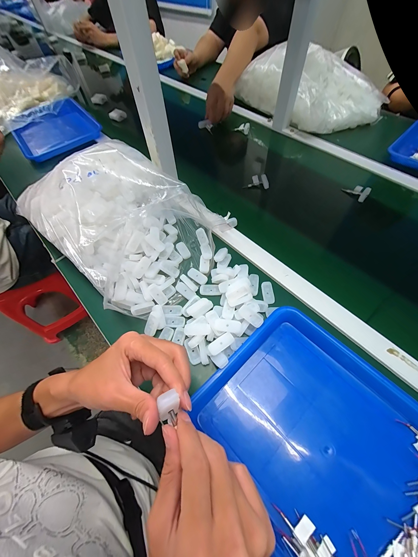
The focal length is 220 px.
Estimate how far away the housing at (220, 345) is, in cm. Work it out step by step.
Edges: (208, 353), (232, 335)
Real size ≈ 4.6 cm
Size in the image = √((232 - 208)² + (353 - 335)²) = 30 px
Depth = focal length · real size / size in the image = 220 · 4.6 / 30 = 33.7 cm
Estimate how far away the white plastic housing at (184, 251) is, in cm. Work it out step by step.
Edges: (177, 243), (188, 258)
Real size ≈ 4.0 cm
Size in the image = √((188 - 177)² + (258 - 243)²) = 19 px
Depth = focal length · real size / size in the image = 220 · 4.0 / 19 = 46.3 cm
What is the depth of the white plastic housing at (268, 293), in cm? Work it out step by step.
Edges: (265, 281), (269, 304)
Real size ≈ 4.2 cm
Size in the image = √((269 - 265)² + (304 - 281)²) = 23 px
Depth = focal length · real size / size in the image = 220 · 4.2 / 23 = 40.2 cm
